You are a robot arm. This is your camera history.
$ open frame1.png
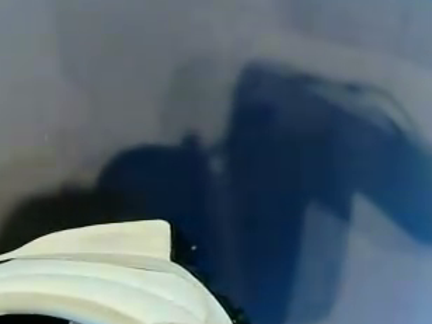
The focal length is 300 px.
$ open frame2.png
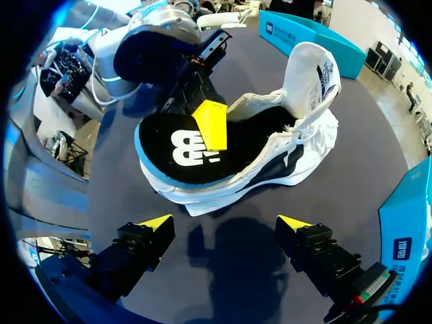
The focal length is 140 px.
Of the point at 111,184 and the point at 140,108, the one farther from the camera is the point at 140,108.
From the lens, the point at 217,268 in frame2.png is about one hundred sixty-five millimetres away.
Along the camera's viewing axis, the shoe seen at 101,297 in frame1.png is seventy-three millimetres out.
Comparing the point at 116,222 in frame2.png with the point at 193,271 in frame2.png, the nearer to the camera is the point at 193,271 in frame2.png.
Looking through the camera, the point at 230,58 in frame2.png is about three hundred forty-three millimetres away.
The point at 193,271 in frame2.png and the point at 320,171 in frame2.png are two hundred fifty-eight millimetres apart.
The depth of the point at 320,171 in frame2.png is two hundred two millimetres.
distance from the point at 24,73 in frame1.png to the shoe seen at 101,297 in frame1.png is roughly one hundred fifty-one millimetres
